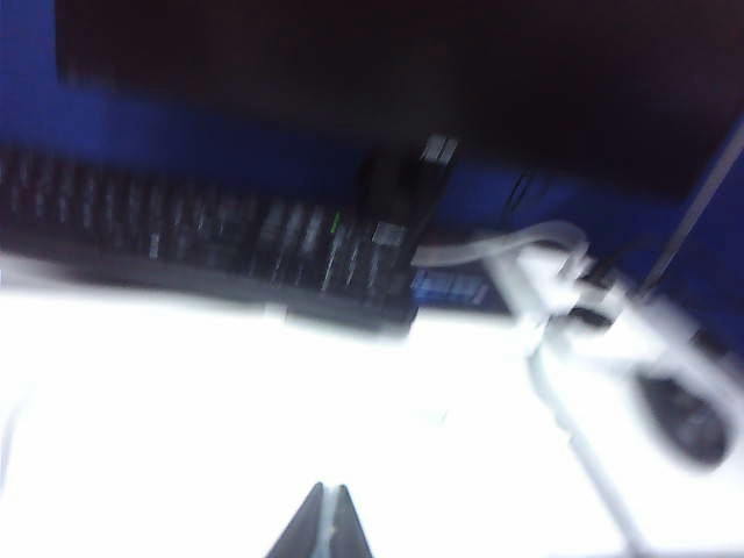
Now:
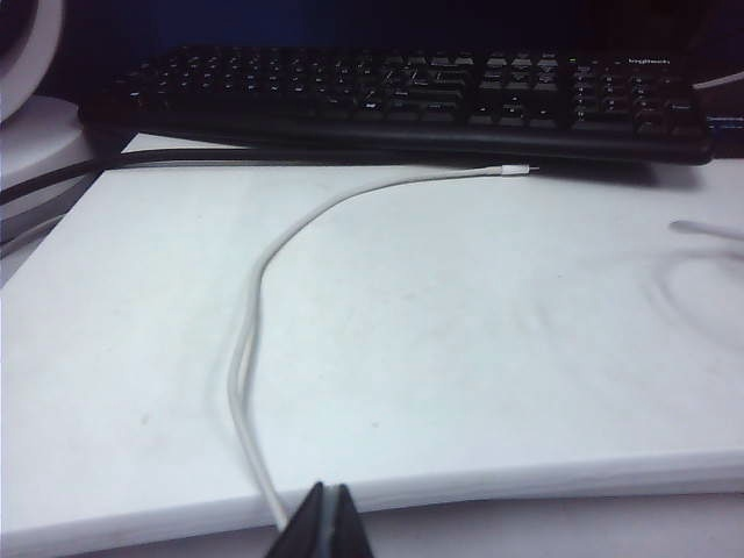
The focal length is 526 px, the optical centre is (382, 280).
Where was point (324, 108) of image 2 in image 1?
[111, 247]
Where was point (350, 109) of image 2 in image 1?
[135, 252]
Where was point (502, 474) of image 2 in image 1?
out of view
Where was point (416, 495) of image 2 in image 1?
out of view
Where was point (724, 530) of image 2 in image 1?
out of view
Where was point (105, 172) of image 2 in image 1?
out of view
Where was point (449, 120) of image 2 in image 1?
[222, 276]
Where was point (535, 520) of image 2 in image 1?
out of view
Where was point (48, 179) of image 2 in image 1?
out of view
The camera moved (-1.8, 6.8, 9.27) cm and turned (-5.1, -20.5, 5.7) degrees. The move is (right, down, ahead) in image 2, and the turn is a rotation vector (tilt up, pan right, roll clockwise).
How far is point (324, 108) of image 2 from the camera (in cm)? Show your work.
In image 1: (111, 247)
Lens distortion: small
Without the rotation = (111, 247) rotated by (5.1, 20.5, -5.7) degrees = (315, 221)
Disparity in y = 221 − 108 = 113 px
Pixels from centre = 221 − 280 = -59 px
Depth = (focal length × move down − pixels from centre × move ahead) ÷ disparity = (526 × 6.8 − (-59) × 9.27) ÷ 113 = (3576.8 − (-546.93)) ÷ 113 = 4123.73 ÷ 113 = 36.5 cm
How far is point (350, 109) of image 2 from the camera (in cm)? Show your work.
In image 1: (135, 252)
Lens distortion: small
Without the rotation = (135, 252) rotated by (5.1, 20.5, -5.7) degrees = (335, 223)
Disparity in y = 223 − 109 = 114 px
Pixels from centre = 223 − 280 = -57 px
Depth = (focal length × move down − pixels from centre × move ahead) ÷ disparity = (526 × 6.8 − (-57) × 9.27) ÷ 114 = (3576.8 − (-528.39)) ÷ 114 = 4105.19 ÷ 114 = 36.0 cm
